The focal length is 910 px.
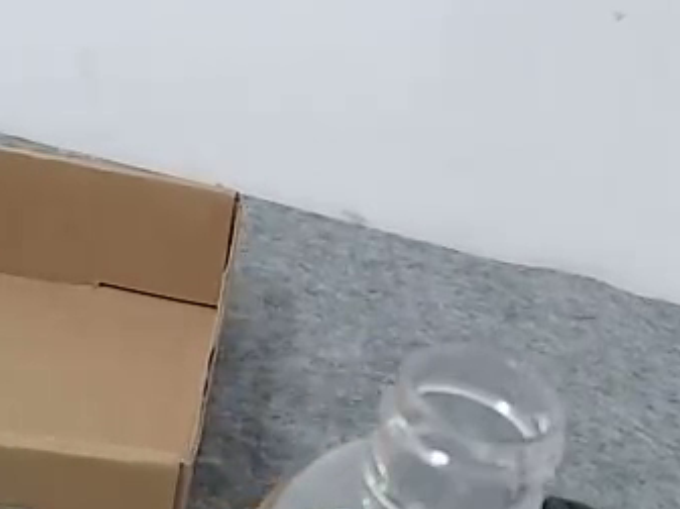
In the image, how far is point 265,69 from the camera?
20.15 inches

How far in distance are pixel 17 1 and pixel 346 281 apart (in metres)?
0.228

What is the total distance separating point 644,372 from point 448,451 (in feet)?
1.268

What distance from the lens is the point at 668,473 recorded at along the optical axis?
395 mm

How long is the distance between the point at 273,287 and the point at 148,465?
229mm

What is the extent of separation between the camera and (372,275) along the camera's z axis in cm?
49.1

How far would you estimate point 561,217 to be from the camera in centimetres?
53.2

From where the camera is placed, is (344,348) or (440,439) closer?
(440,439)

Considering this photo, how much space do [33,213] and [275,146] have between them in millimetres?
163

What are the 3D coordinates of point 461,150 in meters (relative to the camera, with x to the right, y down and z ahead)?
(0.069, -0.059, 0.519)

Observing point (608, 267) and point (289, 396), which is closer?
point (289, 396)

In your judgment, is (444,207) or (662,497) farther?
(444,207)

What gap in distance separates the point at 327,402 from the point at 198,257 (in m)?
0.088

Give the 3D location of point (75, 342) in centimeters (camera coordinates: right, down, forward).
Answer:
(-11.0, 3.7, 39.1)

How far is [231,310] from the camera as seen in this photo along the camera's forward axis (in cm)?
44.4

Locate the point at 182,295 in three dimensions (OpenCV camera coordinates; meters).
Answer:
(-0.072, 0.019, 0.428)

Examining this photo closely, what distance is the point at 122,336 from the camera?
0.401 metres

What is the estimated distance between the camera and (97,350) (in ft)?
1.279

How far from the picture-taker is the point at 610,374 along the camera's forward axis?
0.455 metres

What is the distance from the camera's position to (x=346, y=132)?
1.719 ft

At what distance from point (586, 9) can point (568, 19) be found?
0.033 ft

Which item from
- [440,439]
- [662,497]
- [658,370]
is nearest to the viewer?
[440,439]

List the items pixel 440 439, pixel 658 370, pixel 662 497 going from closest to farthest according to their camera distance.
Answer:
1. pixel 440 439
2. pixel 662 497
3. pixel 658 370
